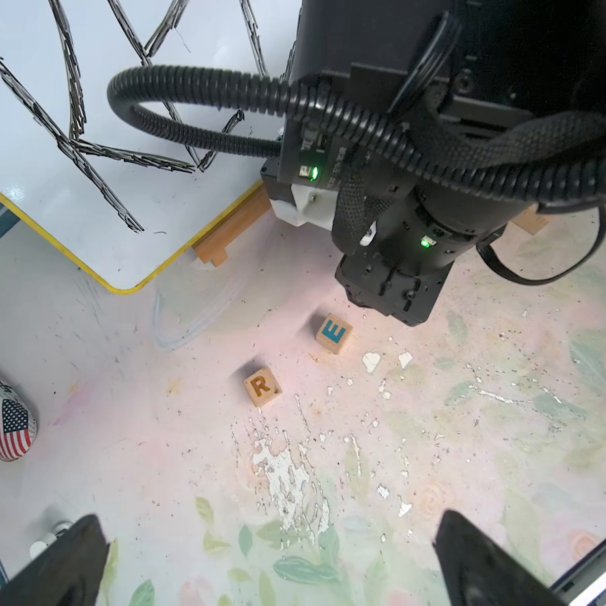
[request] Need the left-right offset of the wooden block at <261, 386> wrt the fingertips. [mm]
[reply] 8 to the left
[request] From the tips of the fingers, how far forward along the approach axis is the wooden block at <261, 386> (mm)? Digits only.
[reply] 229
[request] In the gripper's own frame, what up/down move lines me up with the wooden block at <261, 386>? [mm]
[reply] 129 down
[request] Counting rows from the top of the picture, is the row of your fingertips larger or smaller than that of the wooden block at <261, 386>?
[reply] larger
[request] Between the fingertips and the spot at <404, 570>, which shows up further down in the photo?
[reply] the spot at <404, 570>
